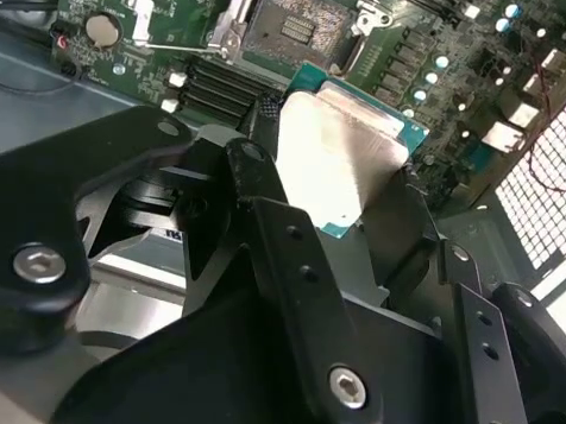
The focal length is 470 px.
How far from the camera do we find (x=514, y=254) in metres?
0.279

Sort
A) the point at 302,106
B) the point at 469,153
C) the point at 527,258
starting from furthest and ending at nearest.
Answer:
1. the point at 469,153
2. the point at 527,258
3. the point at 302,106

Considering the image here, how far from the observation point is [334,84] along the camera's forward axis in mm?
134

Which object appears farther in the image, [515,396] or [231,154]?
[231,154]

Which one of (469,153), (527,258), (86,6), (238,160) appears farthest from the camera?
(469,153)

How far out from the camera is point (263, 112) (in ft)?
0.441

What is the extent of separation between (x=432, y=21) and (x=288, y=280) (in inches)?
10.34

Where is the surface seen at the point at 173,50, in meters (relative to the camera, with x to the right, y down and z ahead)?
(-0.072, -0.106, 0.305)

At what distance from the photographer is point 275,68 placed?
30.6cm

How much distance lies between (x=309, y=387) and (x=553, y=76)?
30.0 cm

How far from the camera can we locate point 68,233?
0.068 meters

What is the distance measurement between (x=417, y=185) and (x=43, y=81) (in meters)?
0.265

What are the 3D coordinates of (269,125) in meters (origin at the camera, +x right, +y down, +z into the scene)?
(-0.004, -0.024, 0.130)

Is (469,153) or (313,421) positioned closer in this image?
(313,421)

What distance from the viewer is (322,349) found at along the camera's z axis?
66mm

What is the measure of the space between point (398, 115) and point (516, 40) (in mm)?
202

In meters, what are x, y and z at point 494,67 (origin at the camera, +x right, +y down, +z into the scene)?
(0.138, -0.095, 0.296)

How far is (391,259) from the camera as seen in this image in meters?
0.133

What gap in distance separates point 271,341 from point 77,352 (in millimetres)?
26

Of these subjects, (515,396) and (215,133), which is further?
(215,133)

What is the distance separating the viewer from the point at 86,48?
0.307 meters

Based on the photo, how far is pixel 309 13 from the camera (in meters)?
0.279
